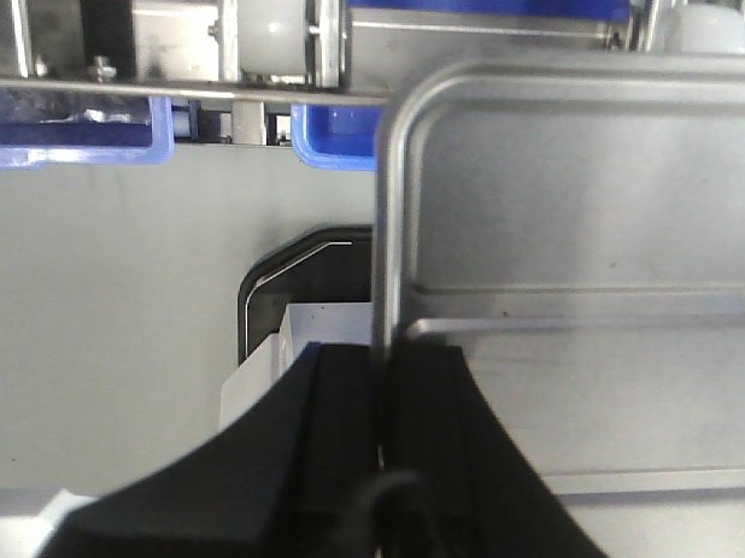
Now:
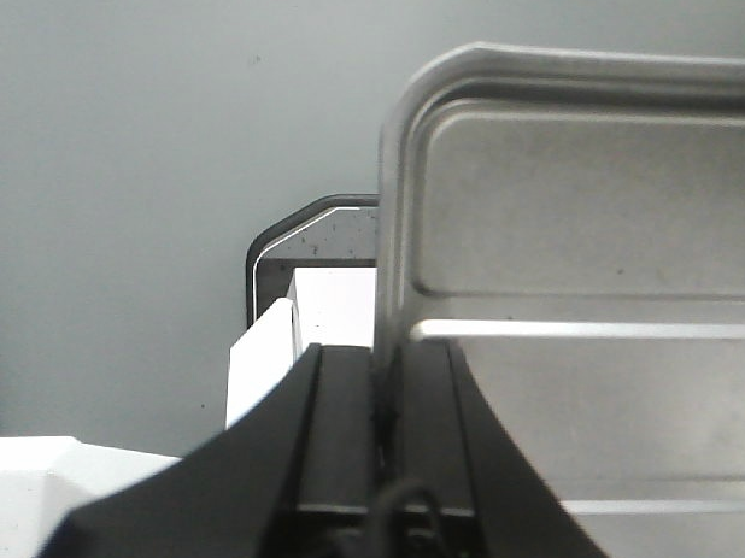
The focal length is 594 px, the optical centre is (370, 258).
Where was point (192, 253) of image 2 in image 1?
[184, 286]
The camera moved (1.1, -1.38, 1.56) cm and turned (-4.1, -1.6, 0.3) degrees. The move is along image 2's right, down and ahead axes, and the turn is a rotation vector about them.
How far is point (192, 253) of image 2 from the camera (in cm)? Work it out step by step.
In image 1: (184, 286)
Lens distortion: small
Corrected for the turn = (184, 286) rotated by (4.1, 1.6, -0.3) degrees = (202, 244)
Shift in x = 202 - 192 = 10 px
Pixels from centre = 202 - 370 = -168 px
Depth = (focal length · move right - pixels from centre · move ahead) / shift = (594 · 1.1 - (-168) · 1.56) / 10 = (653.4 - (-262.08)) / 10 = 915.48 / 10 = 91.5 cm
